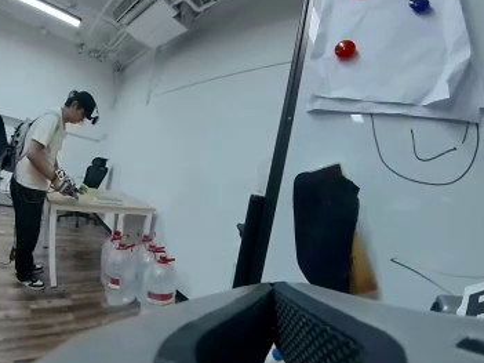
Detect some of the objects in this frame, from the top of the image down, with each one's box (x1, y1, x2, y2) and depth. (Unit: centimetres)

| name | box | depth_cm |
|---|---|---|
| red round magnet | [335, 40, 357, 61] | 24.7 |
| black office chair | [58, 157, 108, 228] | 265.3 |
| black cloth | [294, 166, 360, 293] | 19.7 |
| clear plastic water jug | [105, 244, 137, 306] | 136.7 |
| clear plastic water jug | [141, 254, 177, 312] | 135.3 |

